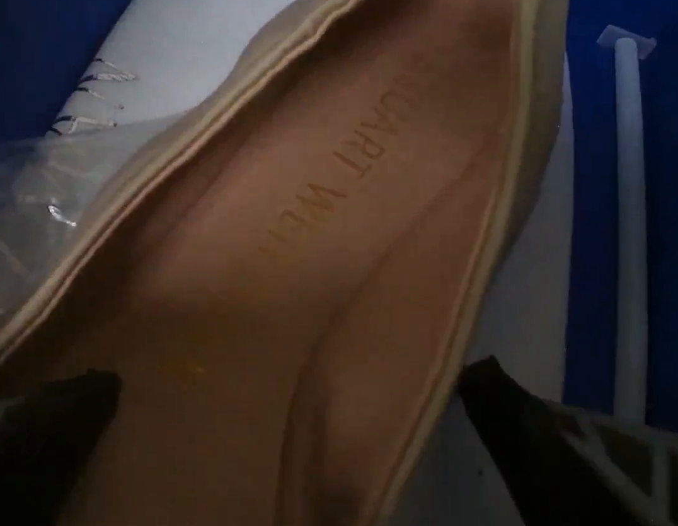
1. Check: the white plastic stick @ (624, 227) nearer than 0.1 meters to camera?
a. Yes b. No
b
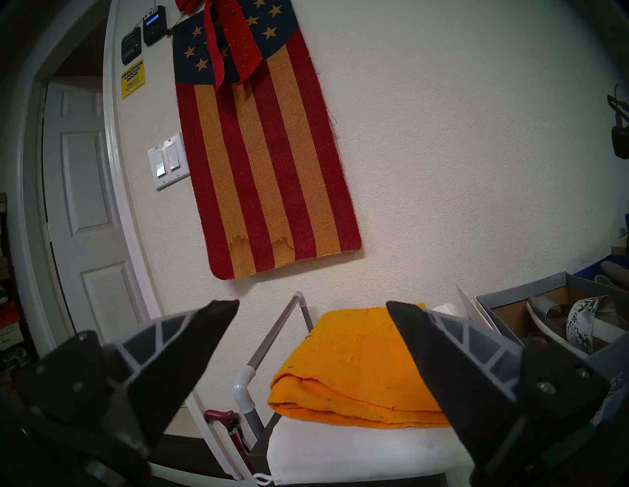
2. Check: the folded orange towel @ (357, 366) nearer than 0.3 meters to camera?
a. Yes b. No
a
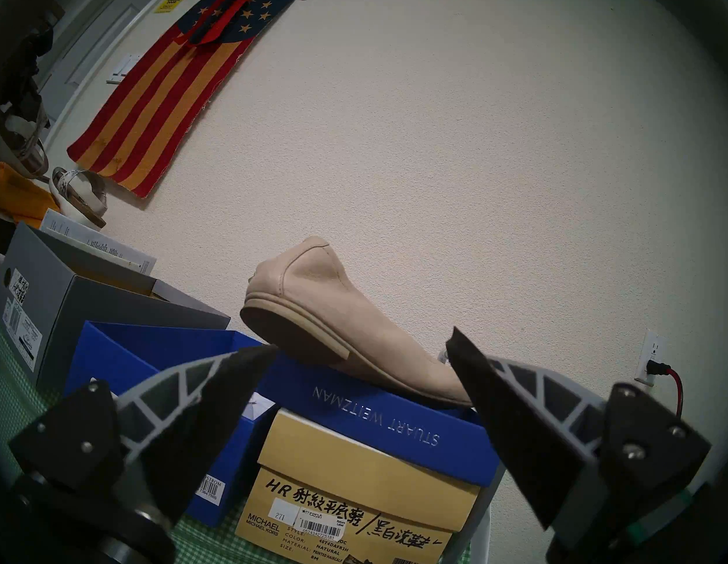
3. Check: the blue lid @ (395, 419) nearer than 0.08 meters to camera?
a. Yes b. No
b
